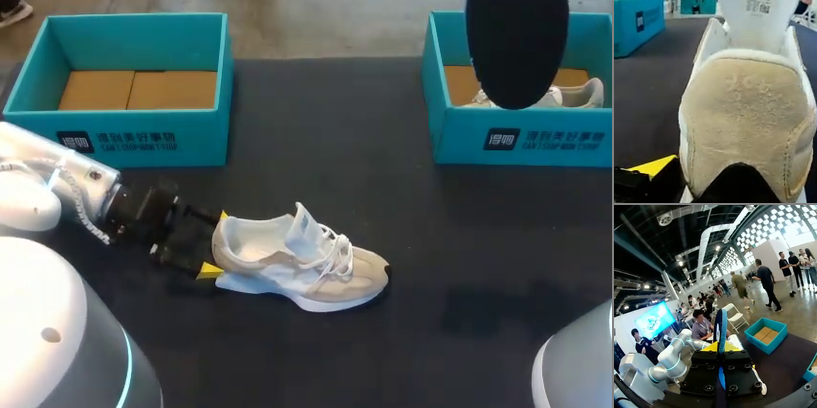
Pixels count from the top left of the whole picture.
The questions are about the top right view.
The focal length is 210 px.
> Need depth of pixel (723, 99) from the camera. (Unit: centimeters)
Approximately 7.6 cm.
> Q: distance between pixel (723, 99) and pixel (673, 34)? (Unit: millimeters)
Approximately 649 mm.
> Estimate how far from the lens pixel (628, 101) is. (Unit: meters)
Approximately 0.281 m.
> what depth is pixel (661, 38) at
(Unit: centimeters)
Approximately 61.8 cm.
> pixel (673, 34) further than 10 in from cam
Yes.
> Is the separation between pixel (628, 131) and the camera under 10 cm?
No.
